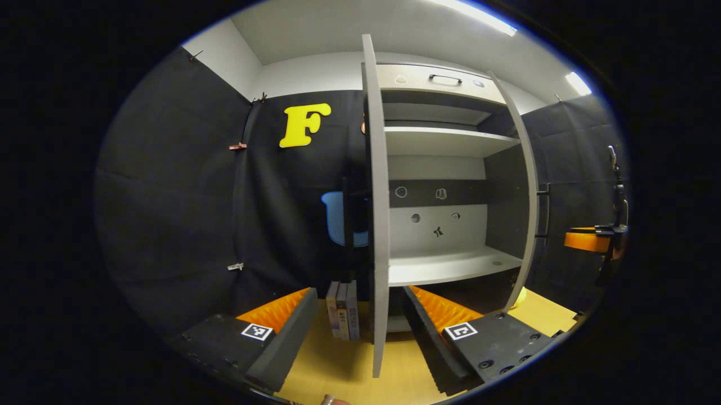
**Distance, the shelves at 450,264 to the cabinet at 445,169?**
The estimated distance from the cabinet at 445,169 to the shelves at 450,264 is 43.2 cm.

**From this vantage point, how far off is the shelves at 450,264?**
Seen from the camera, the shelves at 450,264 lie at a depth of 51.9 cm.

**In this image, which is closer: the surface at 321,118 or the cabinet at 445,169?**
In the comparison between the surface at 321,118 and the cabinet at 445,169, the closer to the camera is the cabinet at 445,169.

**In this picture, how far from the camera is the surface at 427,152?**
By my estimate, the surface at 427,152 is 63.9 cm from the camera.

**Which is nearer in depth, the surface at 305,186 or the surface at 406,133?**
Out of the surface at 305,186 and the surface at 406,133, closest to the camera is the surface at 406,133.

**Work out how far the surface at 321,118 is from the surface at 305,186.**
The distance separating the surface at 321,118 and the surface at 305,186 is roughly 46.8 cm.

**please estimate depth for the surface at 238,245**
The camera is separated from the surface at 238,245 by 77.9 cm.

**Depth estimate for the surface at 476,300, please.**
The depth of the surface at 476,300 is 51.1 cm.

